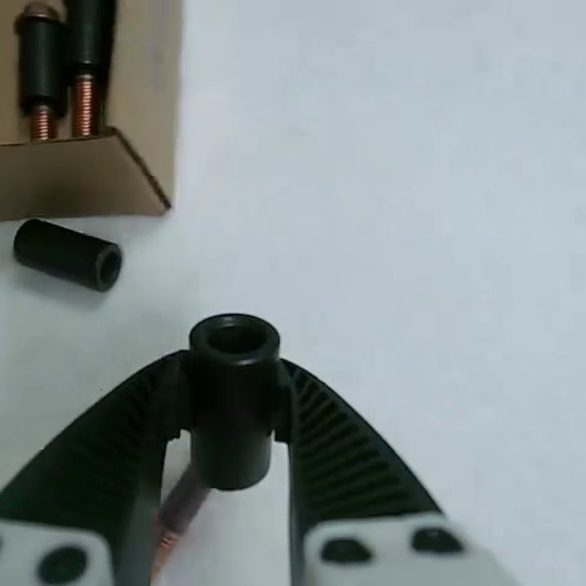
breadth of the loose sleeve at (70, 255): 17 millimeters.
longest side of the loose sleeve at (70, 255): 39 millimeters.
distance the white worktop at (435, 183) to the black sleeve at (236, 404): 113 millimeters.
